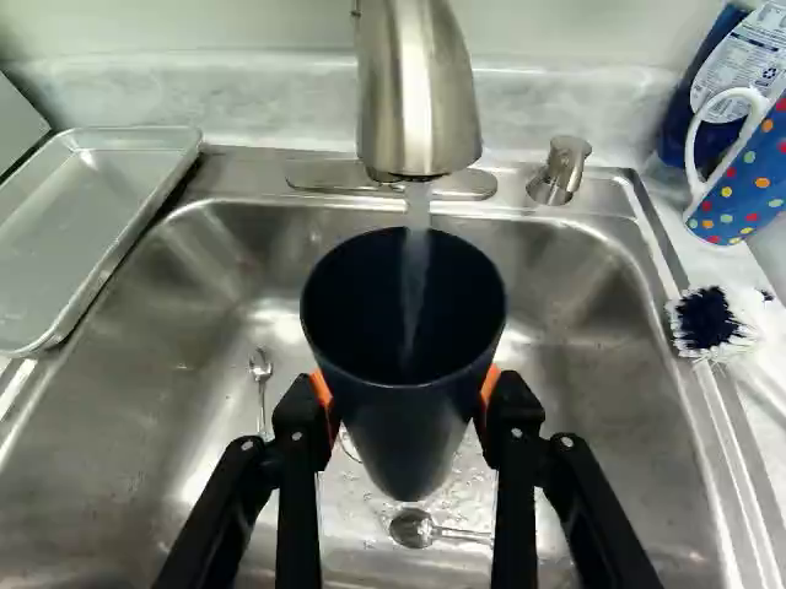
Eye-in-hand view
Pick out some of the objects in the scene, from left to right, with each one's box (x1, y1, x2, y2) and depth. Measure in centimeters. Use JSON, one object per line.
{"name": "stainless steel sink", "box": [0, 150, 779, 589], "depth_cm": 29.6}
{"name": "metal spoon", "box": [248, 347, 274, 442], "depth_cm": 45.5}
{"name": "stainless steel faucet", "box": [352, 0, 481, 182], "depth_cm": 10.6}
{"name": "metal spoon", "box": [388, 508, 494, 549], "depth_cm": 36.2}
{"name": "stainless steel faucet", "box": [527, 135, 592, 205], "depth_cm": 33.0}

